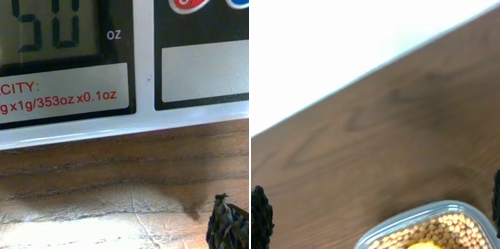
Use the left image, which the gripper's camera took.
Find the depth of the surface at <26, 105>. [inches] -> 2.9 in
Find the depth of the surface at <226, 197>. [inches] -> 4.6 in
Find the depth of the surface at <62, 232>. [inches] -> 4.0 in
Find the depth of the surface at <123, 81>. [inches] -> 3.1 in
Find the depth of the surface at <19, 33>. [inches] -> 2.6 in
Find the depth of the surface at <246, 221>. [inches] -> 3.4 in
